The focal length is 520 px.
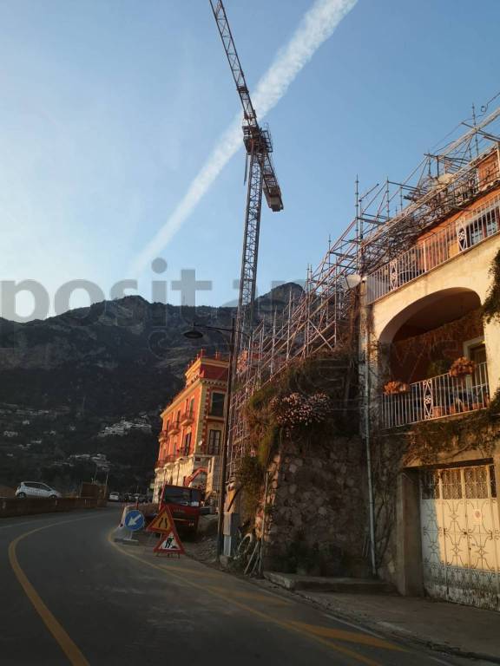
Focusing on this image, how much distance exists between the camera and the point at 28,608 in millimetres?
6559

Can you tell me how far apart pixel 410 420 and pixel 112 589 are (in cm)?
766

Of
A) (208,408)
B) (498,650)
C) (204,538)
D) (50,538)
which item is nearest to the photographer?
(498,650)

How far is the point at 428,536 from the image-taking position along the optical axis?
11602 mm

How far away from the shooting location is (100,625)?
6000 millimetres

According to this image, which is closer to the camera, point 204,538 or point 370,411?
point 370,411

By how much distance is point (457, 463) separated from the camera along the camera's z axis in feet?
36.2

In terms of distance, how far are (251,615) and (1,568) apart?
5.13 metres

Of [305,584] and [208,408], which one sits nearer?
[305,584]

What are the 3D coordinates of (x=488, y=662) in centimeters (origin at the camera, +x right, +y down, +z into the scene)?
(286, 395, 625)

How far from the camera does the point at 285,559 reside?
40.3 feet

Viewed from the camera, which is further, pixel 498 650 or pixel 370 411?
pixel 370 411

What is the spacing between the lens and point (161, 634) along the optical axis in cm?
584

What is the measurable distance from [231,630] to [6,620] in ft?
8.54

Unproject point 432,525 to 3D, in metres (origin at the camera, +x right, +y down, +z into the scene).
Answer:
(4.05, 4.29, 11.55)

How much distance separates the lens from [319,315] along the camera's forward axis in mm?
19000

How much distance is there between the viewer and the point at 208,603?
314 inches

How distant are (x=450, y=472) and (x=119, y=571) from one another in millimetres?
7318

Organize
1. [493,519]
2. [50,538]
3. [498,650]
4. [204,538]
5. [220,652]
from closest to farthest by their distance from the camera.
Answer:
[220,652]
[498,650]
[493,519]
[50,538]
[204,538]

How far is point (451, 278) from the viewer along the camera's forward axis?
1179 centimetres

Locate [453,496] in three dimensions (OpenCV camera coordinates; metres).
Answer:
(4.38, 3.52, 11.20)

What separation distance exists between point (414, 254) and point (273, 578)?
28.4ft

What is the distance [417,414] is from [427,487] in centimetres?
168
